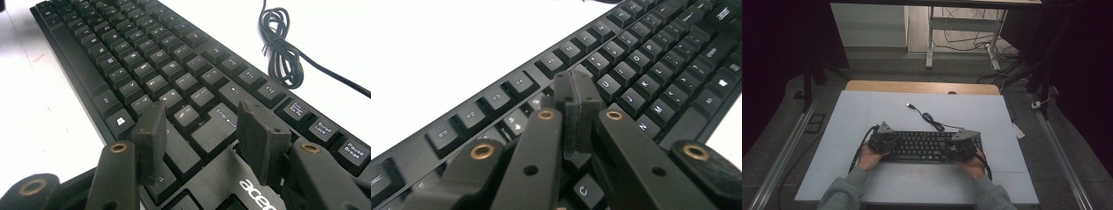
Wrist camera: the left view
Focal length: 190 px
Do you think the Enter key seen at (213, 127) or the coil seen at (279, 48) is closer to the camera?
The Enter key is closer to the camera.
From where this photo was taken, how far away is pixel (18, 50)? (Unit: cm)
Looks like 21.5cm.
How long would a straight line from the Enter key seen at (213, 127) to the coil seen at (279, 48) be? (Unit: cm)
Around 11.1cm, point to point.
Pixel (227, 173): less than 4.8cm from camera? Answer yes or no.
no
